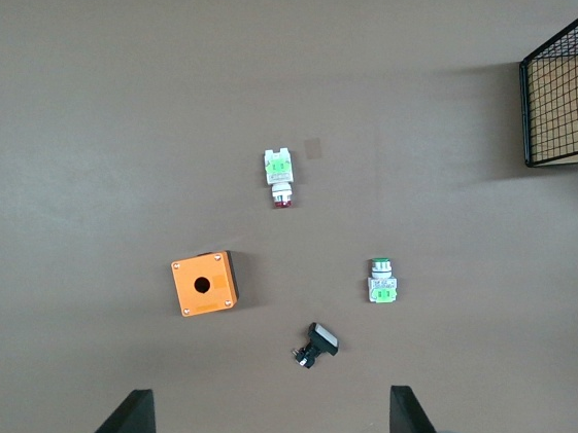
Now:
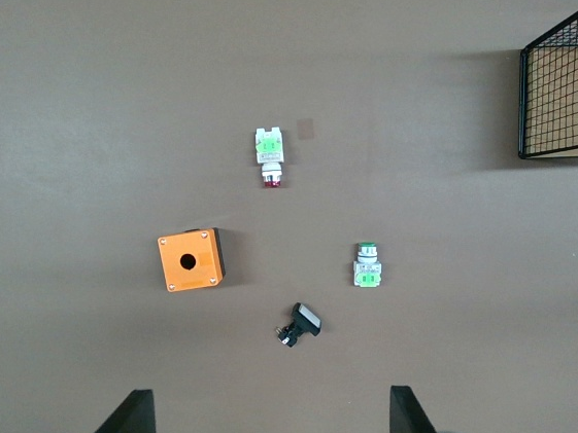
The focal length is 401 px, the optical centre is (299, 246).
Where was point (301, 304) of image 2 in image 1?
[317, 324]
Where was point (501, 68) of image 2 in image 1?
[501, 80]
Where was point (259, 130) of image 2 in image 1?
[267, 151]
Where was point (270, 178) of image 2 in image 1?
[280, 198]
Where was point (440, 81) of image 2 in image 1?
[443, 96]
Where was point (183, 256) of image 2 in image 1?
[197, 280]
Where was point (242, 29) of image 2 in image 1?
[247, 56]
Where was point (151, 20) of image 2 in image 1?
[159, 51]
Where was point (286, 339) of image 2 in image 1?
[304, 361]
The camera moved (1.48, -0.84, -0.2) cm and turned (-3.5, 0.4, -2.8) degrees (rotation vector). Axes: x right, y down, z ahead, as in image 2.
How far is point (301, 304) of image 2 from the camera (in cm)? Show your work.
Same point in image 1: (317, 324)
Lens distortion: small
Corrected for the turn = (317, 324) rotated by (3.5, -0.4, 2.8) degrees = (311, 300)
Shift in x = 311 - 301 = 10 px
Pixels from centre = 311 - 299 = 12 px
Depth = (focal length * move right - pixels from centre * move ahead) / shift = (401 * 1.48 - 12 * (-0.2)) / 10 = (593.48 - (-2.4)) / 10 = 595.88 / 10 = 59.6 cm
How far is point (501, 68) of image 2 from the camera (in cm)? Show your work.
Same point in image 1: (501, 80)
Lens distortion: small
Corrected for the turn = (501, 80) rotated by (3.5, -0.4, 2.8) degrees = (512, 62)
Shift in x = 512 - 501 = 11 px
Pixels from centre = 512 - 299 = 213 px
Depth = (focal length * move right - pixels from centre * move ahead) / shift = (401 * 1.48 - 213 * (-0.2)) / 11 = (593.48 - (-42.6)) / 11 = 636.08 / 11 = 57.8 cm
